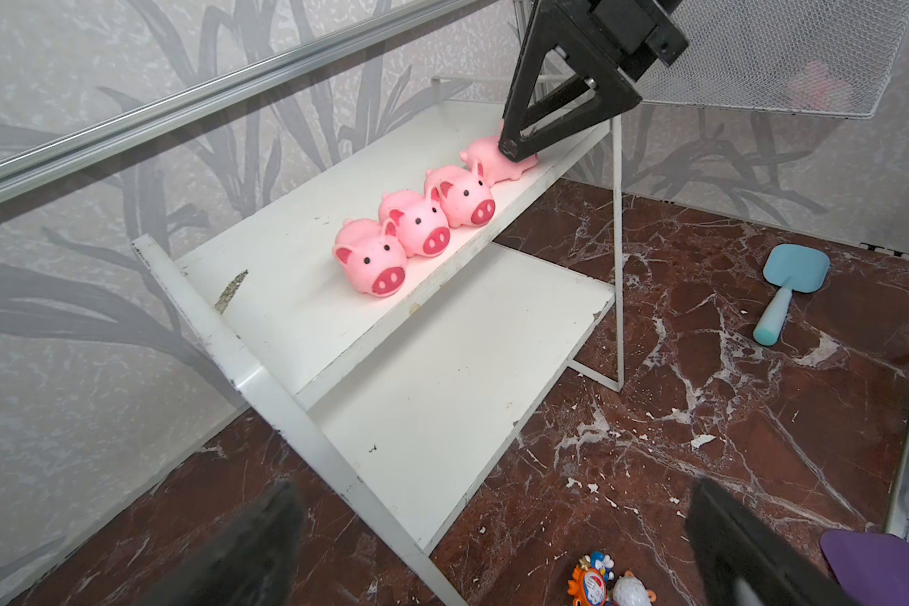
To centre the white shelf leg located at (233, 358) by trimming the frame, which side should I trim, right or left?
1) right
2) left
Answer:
1)
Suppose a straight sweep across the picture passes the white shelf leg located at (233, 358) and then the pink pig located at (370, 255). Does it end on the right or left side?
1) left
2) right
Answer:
2)
